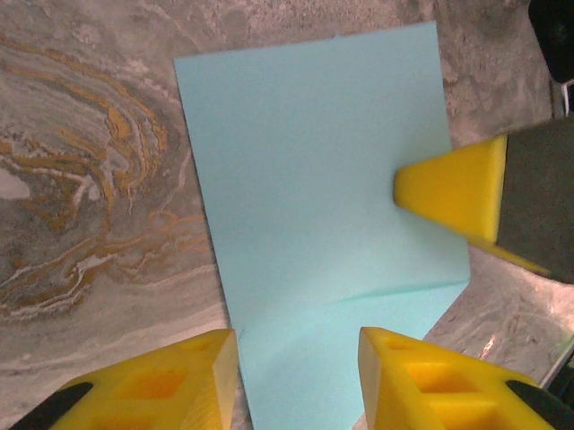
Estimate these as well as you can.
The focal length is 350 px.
Query: Ranking the spot at x=528, y=355 and the spot at x=269, y=163 by distance from the camera, which comes out farther?
Result: spot at x=528, y=355
Query: Okay, the spot at x=149, y=188 versus the spot at x=455, y=342: which one's closer to the camera?
Result: spot at x=149, y=188
Query: What's the distance from my viewpoint to the spot at x=239, y=130? Report lengths in millimetres. Number only.
Result: 134
